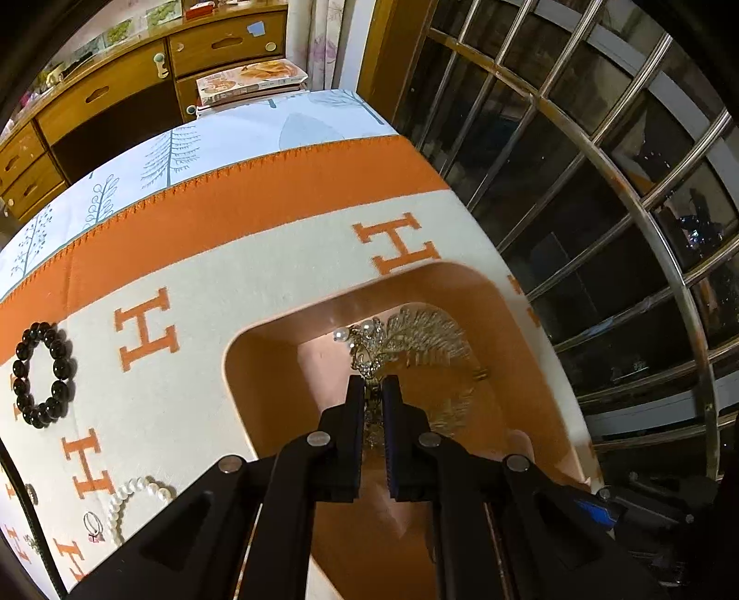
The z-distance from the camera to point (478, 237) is 20.1 centimetres.
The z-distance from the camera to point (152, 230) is 15.8 centimetres.
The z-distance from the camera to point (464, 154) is 52.7 centimetres.
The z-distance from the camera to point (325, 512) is 11.7 centimetres.
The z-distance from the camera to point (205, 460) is 11.7 centimetres.
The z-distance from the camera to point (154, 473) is 10.6 centimetres.
